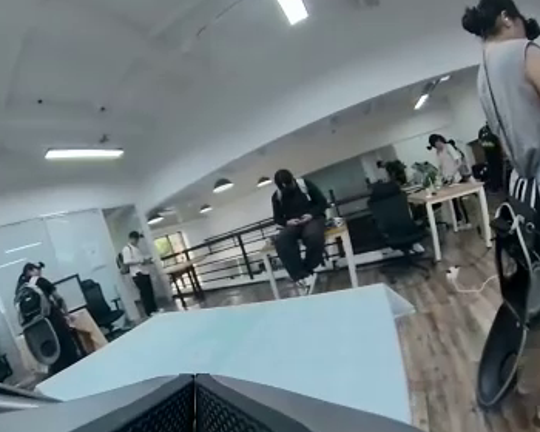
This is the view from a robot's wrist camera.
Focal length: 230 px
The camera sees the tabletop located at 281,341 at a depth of 62 centimetres.
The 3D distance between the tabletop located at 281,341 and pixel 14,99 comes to 383 centimetres.
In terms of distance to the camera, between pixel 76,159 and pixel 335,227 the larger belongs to pixel 76,159.
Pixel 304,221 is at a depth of 245 centimetres.
